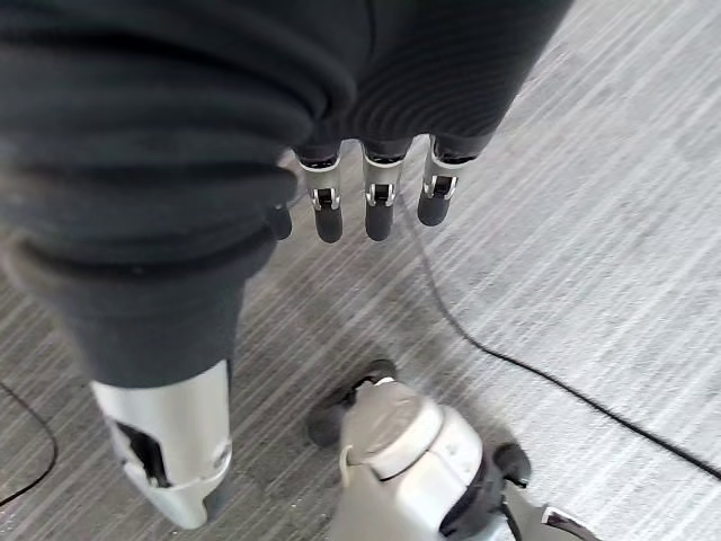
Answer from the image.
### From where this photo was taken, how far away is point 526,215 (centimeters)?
Around 61.4 cm

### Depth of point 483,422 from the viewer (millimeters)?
Around 617 mm

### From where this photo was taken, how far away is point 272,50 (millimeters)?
Around 44 mm

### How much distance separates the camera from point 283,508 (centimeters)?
Around 62.3 cm

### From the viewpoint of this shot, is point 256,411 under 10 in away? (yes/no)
No

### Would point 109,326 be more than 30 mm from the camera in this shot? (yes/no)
Yes

